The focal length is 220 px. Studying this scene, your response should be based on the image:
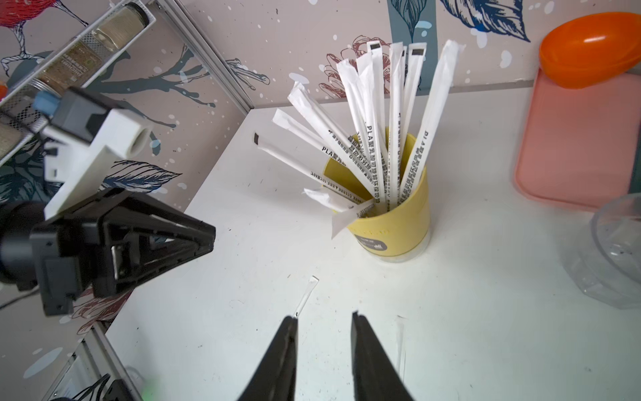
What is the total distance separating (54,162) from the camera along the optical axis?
166 millimetres

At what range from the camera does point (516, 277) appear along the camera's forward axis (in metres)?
0.272

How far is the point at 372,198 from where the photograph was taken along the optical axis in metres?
0.289

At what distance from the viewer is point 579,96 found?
338 millimetres

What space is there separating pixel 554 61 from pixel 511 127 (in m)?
0.109

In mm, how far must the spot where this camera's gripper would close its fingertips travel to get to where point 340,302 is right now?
270

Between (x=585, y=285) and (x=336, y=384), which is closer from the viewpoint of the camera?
(x=585, y=285)

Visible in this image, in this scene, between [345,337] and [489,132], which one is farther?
[489,132]

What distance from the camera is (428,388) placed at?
25.7cm

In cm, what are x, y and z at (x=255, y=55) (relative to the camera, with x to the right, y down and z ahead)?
(-19.0, -38.5, 64.9)

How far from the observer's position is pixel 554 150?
31.8cm

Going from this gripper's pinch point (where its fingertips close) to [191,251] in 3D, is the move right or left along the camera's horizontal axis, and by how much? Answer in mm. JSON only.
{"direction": "left", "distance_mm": 124}

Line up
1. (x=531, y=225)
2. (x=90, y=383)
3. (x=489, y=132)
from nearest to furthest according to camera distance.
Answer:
(x=531, y=225)
(x=489, y=132)
(x=90, y=383)

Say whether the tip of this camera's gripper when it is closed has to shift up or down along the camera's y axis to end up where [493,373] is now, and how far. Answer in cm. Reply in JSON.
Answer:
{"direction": "down", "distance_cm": 12.6}

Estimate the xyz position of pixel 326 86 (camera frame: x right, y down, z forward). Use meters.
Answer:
(0.013, -0.293, 0.632)

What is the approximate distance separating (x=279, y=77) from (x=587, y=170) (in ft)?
2.250

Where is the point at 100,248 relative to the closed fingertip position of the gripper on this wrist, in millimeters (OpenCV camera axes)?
(-166, -15, 73)

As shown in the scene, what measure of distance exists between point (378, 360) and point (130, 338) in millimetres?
665

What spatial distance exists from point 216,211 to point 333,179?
41.8 centimetres

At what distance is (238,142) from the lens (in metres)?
0.714

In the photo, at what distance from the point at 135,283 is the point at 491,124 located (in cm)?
51.8

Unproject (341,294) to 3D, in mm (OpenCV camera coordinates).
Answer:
(31, 140, 349)

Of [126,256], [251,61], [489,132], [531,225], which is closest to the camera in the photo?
[126,256]

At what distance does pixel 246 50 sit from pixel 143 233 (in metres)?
0.638

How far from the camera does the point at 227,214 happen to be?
0.563 metres

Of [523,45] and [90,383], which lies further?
[90,383]

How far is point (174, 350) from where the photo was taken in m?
0.432
